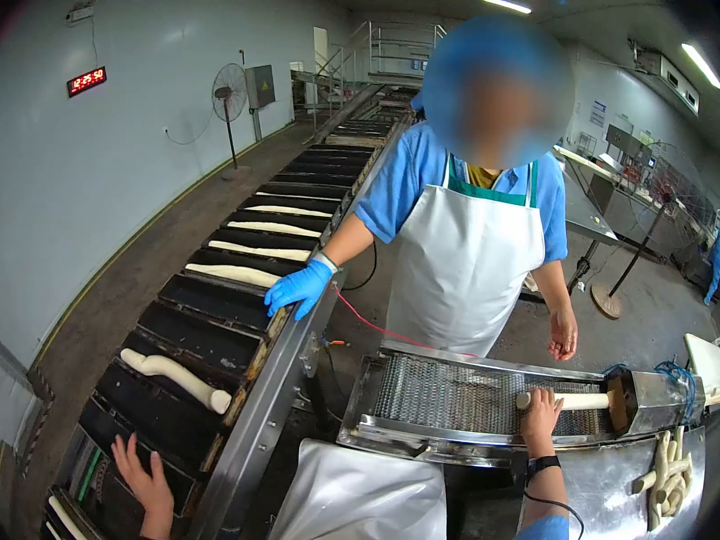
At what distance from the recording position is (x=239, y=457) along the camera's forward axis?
406 millimetres

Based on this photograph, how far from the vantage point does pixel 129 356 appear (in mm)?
477

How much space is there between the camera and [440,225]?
56.6 cm

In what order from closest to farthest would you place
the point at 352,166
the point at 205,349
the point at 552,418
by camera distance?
1. the point at 552,418
2. the point at 205,349
3. the point at 352,166

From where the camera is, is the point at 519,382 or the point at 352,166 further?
the point at 352,166

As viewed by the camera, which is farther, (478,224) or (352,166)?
(352,166)

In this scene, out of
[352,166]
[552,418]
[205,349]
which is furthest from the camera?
[352,166]

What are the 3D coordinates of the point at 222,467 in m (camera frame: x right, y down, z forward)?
(-0.256, 0.373, 0.376)

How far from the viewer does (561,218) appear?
1.734 ft

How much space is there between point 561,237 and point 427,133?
41.2cm

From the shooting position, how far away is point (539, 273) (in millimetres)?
604

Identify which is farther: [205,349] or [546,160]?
[205,349]

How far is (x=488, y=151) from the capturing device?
1.749 feet

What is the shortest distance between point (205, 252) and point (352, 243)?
46.0 centimetres

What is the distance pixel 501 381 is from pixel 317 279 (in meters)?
0.517

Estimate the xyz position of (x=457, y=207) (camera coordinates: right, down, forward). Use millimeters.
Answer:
(198, -128, 528)

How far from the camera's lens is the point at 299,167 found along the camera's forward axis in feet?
3.936

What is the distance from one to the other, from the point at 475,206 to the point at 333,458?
0.658 metres

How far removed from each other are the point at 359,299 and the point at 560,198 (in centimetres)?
132.7

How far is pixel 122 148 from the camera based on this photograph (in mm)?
1907

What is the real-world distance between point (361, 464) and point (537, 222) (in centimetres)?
68.7

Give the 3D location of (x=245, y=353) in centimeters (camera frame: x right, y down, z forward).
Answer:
(-26.5, 19.2, 58.2)

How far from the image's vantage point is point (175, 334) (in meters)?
0.578
